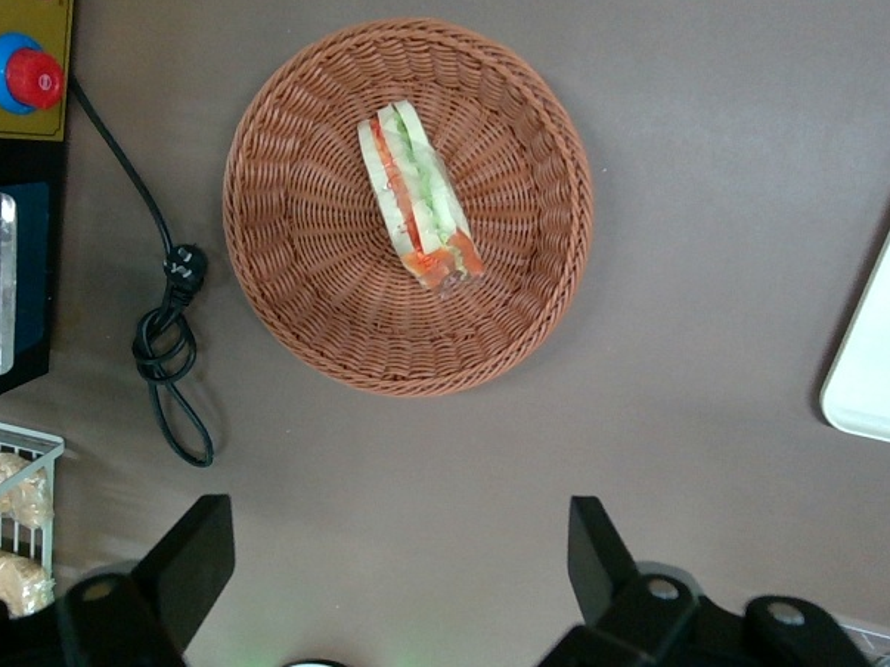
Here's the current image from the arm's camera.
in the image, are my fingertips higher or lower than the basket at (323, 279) lower
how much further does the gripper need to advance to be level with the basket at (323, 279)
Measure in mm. about 362 millimeters
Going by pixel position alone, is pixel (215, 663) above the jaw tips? no
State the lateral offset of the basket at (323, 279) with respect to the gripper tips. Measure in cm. left: 9.8 centimeters
